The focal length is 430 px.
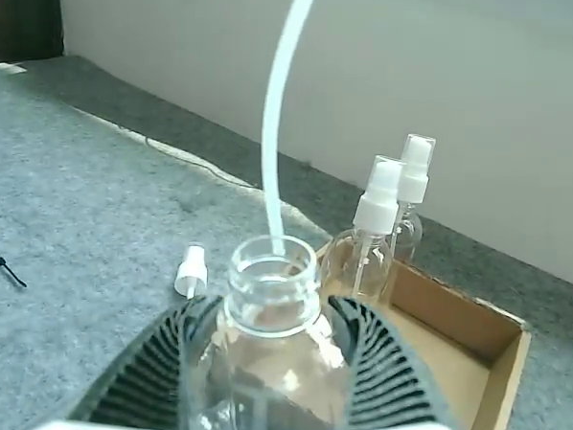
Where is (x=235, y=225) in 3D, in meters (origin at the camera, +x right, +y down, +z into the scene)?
(-0.048, 0.010, 0.406)

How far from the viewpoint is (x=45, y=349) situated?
26.7cm

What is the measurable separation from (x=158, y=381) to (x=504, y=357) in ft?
0.918

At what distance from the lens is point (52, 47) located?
677 millimetres

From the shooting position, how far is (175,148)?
0.508m

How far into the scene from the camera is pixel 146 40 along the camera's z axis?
23.55 inches

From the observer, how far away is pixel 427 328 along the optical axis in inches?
13.14

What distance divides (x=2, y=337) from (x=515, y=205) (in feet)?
1.439

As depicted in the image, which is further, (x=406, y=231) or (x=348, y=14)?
(x=348, y=14)

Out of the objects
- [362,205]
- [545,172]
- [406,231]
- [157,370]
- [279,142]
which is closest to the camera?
[157,370]

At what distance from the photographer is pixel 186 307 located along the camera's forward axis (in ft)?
0.356

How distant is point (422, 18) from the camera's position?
40.4 centimetres

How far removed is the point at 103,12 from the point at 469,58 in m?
0.504

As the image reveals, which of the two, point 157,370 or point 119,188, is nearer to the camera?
point 157,370

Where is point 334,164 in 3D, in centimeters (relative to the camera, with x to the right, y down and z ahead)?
(5.8, -6.1, 51.4)

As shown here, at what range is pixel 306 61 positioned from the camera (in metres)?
0.484

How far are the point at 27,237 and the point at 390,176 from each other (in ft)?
0.940

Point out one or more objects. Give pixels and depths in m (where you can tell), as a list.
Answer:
- bottle [271,372]
- box [499,372]: 0.286 m
